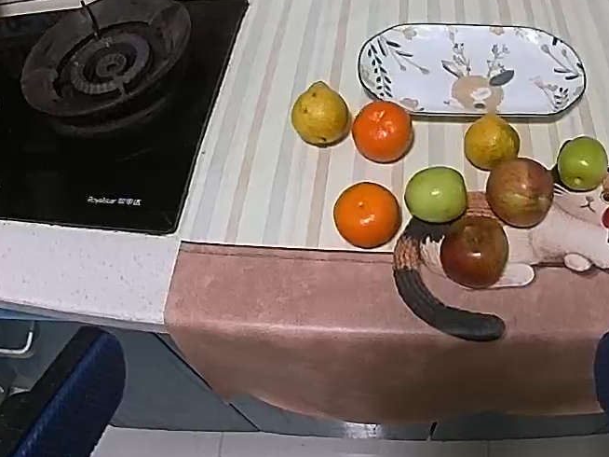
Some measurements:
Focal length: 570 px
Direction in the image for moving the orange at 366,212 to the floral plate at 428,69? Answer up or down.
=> Up.
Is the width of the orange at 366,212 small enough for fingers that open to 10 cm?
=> Yes.
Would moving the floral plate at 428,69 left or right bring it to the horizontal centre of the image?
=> Left.
